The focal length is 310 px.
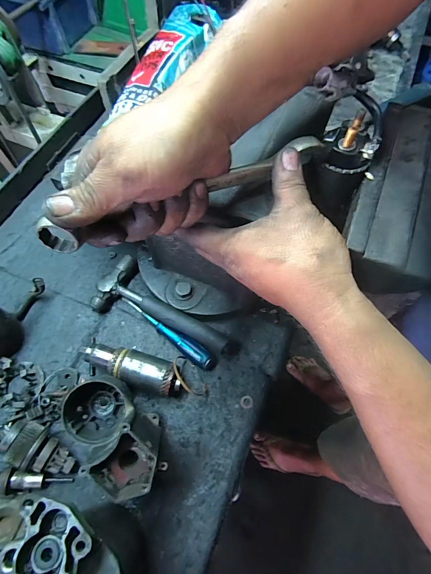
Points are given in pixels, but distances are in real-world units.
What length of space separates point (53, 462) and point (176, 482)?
6.43 inches

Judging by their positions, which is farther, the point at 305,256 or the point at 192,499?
the point at 192,499

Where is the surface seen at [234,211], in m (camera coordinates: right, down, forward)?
(0.016, -0.066, 0.271)

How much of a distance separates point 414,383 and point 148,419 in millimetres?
323

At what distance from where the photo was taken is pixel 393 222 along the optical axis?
260 mm

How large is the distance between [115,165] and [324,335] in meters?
0.18

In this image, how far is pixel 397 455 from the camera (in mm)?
211

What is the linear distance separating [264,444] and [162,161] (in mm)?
1144

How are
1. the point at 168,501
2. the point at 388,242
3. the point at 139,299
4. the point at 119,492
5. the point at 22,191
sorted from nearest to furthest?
the point at 388,242, the point at 119,492, the point at 168,501, the point at 139,299, the point at 22,191

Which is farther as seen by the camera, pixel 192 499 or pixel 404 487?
pixel 192 499

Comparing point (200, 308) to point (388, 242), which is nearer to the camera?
point (388, 242)

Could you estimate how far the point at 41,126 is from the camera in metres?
0.82

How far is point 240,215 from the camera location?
267 mm

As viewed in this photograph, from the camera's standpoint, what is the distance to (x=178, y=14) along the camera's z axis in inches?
23.73

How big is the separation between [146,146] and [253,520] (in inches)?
52.83

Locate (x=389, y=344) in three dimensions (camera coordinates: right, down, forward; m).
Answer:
(0.120, 0.040, 0.213)

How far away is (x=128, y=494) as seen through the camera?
1.056 ft

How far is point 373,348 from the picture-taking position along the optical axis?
0.21 meters

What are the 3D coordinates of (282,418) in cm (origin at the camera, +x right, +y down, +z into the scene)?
(24.9, 49.6, 114.5)

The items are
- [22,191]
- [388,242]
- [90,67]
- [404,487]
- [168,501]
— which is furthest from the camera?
[90,67]

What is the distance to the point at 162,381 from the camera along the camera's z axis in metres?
0.42

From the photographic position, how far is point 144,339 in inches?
19.40

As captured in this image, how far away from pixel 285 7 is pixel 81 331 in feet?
1.55
